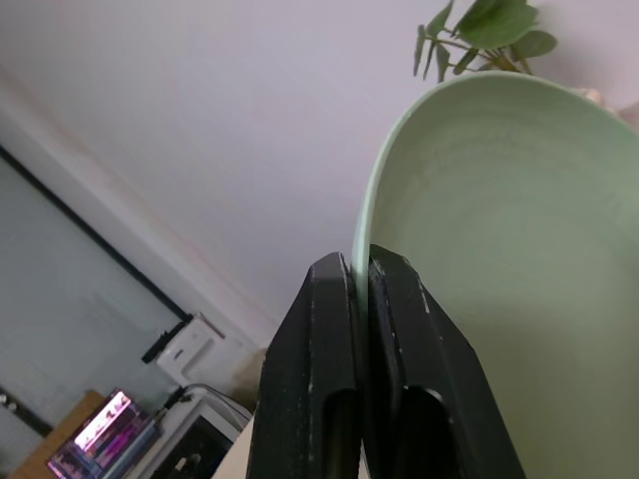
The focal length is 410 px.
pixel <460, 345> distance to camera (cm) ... 6
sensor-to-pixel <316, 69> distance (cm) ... 79
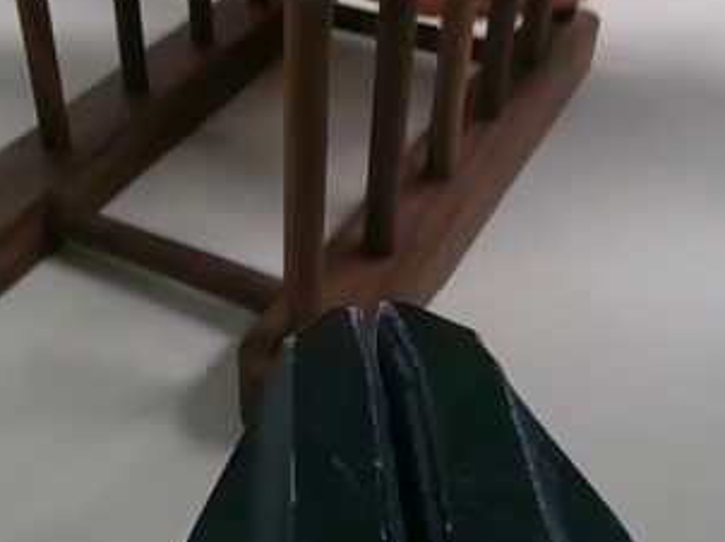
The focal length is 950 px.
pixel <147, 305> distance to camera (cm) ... 23
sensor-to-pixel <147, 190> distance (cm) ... 27
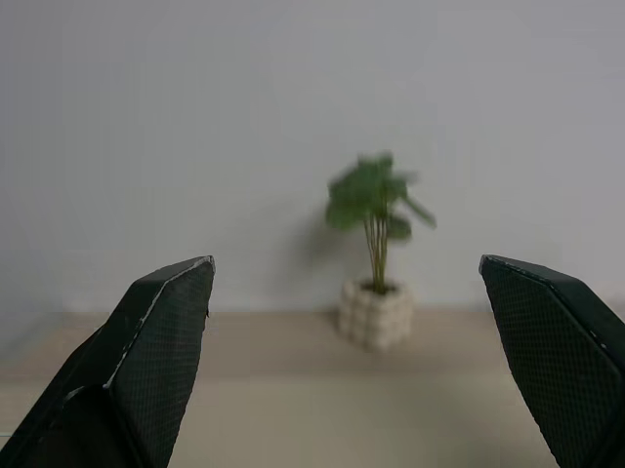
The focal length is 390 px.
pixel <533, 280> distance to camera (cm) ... 8
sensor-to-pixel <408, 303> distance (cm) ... 59
